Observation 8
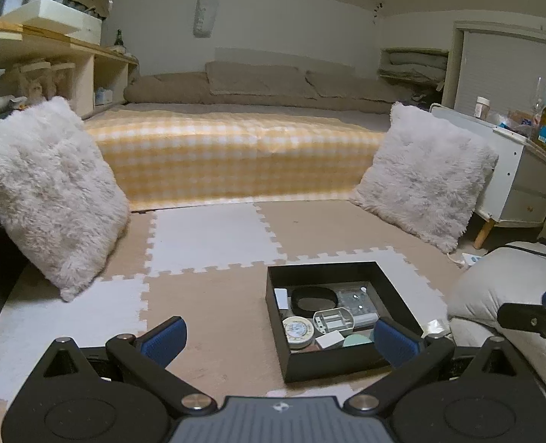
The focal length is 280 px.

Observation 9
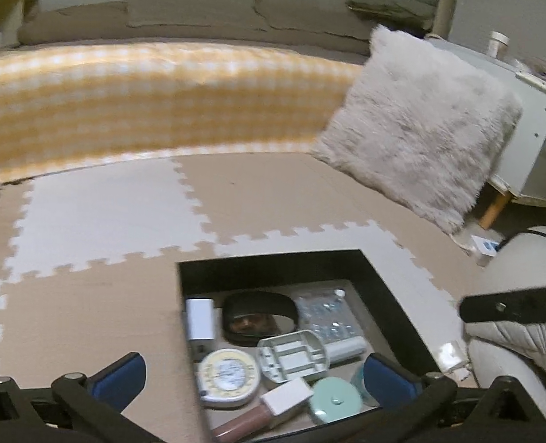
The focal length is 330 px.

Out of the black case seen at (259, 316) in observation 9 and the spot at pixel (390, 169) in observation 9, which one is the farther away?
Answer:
The spot at pixel (390, 169) in observation 9
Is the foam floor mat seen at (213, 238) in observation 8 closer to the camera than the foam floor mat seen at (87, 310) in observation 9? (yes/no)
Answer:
No
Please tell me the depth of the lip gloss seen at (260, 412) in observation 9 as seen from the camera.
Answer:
221 mm
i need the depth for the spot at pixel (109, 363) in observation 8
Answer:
78 mm
